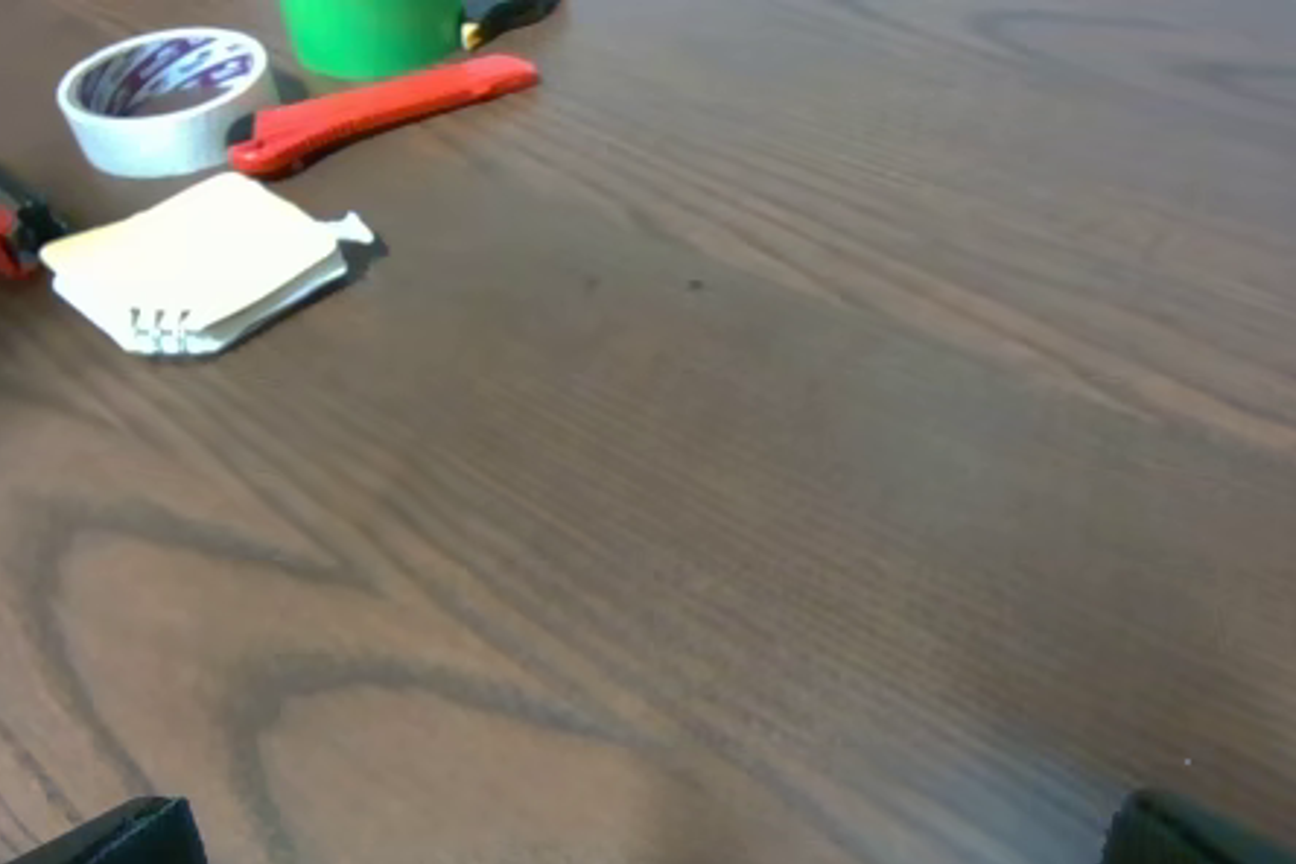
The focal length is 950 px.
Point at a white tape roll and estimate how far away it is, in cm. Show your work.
Position in the image: (176, 59)
Opposite edges: (72, 127), (270, 78)
Apparent size = √((270 − 72)² + (127 − 78)²) = 204 px
Physical size ≈ 8.4 cm
Distance from the camera = focal length × physical size ÷ apparent size = 950 × 8.4 ÷ 204 = 39.1 cm
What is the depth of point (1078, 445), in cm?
28.9
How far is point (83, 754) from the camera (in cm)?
23.4
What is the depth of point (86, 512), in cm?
28.5
